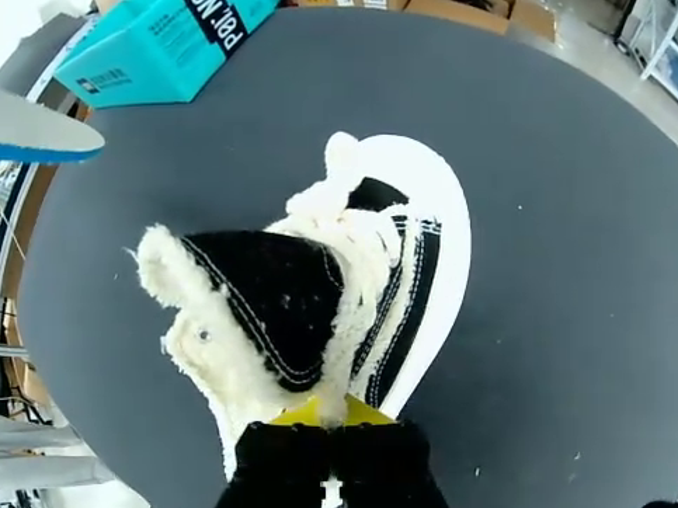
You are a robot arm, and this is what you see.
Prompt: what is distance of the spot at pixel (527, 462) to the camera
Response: 149 millimeters.

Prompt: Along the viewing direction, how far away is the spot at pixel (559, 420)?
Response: 154 millimeters.

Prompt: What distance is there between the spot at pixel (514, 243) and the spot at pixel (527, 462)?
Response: 173 millimeters.

